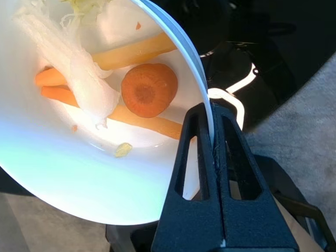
| the spot at pixel (x=288, y=85) distance to camera | 27.4cm |
| the spot at pixel (x=189, y=9) range from camera | 26.7cm |
| depth of the spot at pixel (x=217, y=45) | 27.5cm |
